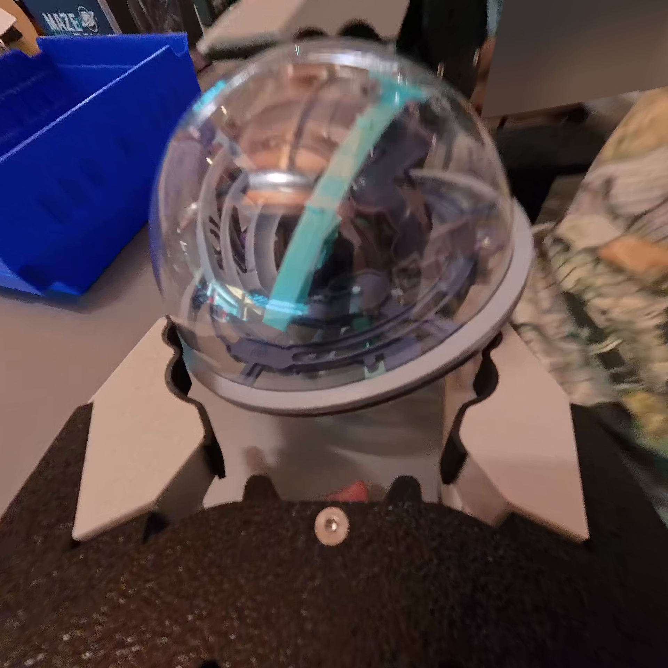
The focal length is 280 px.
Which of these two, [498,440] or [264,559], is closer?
[264,559]

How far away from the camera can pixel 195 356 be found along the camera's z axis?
4.22 inches

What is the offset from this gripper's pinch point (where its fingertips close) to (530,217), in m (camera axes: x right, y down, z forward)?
(0.309, -0.170, 0.289)

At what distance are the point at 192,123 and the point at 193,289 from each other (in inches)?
2.25

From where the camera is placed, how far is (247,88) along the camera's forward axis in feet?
0.31

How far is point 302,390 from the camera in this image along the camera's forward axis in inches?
3.63

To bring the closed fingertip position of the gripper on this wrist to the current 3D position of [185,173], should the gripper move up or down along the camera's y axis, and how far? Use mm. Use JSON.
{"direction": "up", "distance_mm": 41}

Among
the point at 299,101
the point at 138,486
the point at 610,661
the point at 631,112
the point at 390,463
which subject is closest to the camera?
the point at 610,661

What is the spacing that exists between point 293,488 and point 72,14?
688 millimetres

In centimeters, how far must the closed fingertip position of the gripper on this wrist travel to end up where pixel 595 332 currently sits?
16.7

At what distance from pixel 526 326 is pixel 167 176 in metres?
0.23

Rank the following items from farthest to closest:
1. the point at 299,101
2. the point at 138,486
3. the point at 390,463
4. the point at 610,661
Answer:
the point at 390,463, the point at 299,101, the point at 138,486, the point at 610,661

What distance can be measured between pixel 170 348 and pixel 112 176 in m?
0.26

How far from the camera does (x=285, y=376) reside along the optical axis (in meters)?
0.09

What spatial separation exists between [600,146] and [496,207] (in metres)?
0.43

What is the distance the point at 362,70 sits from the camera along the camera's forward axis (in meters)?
0.09

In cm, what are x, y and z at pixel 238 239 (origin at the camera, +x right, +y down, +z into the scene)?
(-3.1, -3.0, 9.0)

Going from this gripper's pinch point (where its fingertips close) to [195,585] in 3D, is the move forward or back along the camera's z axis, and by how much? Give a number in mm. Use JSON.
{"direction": "back", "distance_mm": 109}

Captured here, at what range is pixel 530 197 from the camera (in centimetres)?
41.5

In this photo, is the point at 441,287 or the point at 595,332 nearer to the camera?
the point at 441,287

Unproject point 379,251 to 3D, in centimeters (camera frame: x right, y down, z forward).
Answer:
(1.5, -2.6, 8.9)

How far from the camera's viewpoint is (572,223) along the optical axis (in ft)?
0.69

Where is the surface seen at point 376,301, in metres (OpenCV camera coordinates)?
(0.014, -0.010, 0.090)

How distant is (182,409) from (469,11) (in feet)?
0.78

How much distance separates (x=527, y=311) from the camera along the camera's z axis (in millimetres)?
209

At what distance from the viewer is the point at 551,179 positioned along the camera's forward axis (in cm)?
37.6

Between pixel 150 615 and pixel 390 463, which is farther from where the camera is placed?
pixel 390 463
